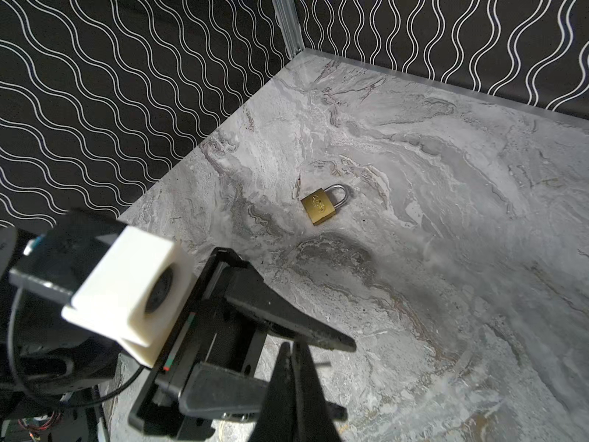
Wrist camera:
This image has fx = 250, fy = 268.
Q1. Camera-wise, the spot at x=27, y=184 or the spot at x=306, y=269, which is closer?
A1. the spot at x=306, y=269

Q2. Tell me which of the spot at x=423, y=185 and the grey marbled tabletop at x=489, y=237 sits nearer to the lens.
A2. the grey marbled tabletop at x=489, y=237

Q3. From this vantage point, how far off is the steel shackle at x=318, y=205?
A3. 376 mm

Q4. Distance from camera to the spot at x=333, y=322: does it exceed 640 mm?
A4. no

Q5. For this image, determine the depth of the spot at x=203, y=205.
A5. 474 mm

